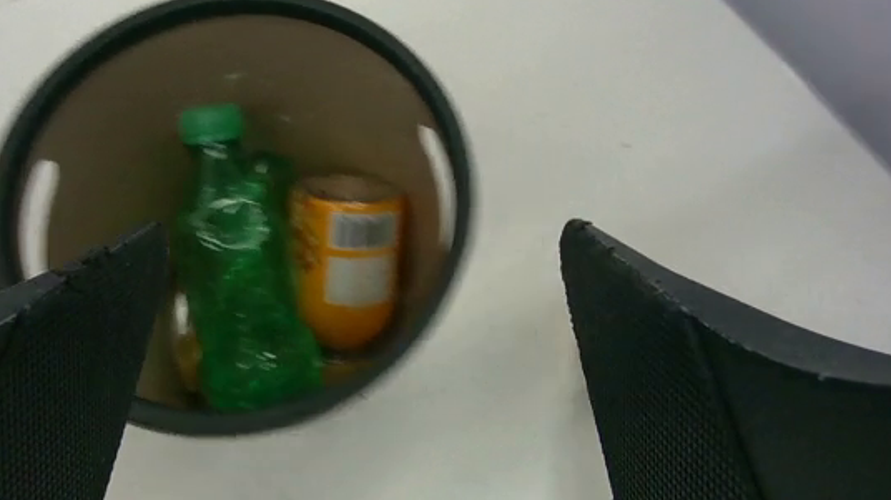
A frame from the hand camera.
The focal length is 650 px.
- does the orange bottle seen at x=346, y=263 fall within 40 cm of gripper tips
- yes
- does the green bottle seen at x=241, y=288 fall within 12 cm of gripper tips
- no
